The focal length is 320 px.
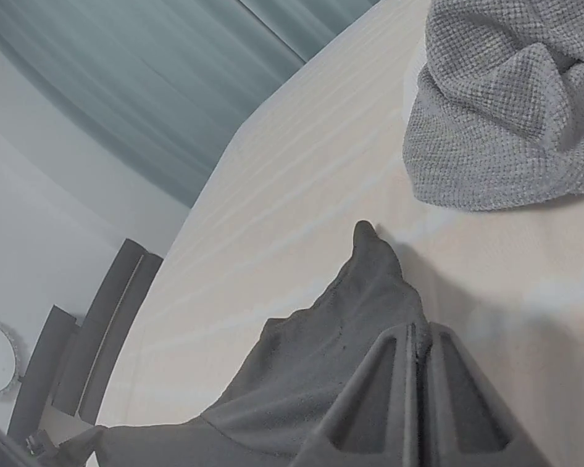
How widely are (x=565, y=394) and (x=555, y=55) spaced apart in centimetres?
14.8

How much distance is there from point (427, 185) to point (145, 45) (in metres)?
1.903

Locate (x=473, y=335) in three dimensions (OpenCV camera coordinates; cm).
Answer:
(7.8, 5.0, 12.9)

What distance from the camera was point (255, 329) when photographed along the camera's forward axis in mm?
312

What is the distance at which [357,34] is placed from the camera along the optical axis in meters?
0.704

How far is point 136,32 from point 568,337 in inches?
79.25

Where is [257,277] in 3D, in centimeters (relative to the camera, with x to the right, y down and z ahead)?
(-3.9, 4.8, 36.8)

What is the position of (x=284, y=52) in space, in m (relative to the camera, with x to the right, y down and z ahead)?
(-0.076, -0.810, 1.349)

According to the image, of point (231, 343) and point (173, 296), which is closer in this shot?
point (231, 343)

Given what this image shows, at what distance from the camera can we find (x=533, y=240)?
0.394ft

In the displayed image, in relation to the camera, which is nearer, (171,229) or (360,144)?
(360,144)

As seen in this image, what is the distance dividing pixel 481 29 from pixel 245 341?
0.315 meters

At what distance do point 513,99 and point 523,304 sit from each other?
9.5 centimetres

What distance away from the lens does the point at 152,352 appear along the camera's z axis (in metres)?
0.609

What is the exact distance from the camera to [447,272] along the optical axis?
6.21 inches

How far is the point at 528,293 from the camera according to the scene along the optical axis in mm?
113

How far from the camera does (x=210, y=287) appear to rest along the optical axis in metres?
0.488

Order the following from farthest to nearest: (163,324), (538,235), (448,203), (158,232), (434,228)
(158,232) → (163,324) → (434,228) → (448,203) → (538,235)

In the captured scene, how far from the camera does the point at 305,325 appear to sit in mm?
225

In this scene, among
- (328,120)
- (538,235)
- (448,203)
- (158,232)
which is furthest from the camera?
(158,232)

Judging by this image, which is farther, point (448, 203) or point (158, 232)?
point (158, 232)

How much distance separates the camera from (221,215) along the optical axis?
68.0cm

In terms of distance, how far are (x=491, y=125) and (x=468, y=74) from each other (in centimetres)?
3.0
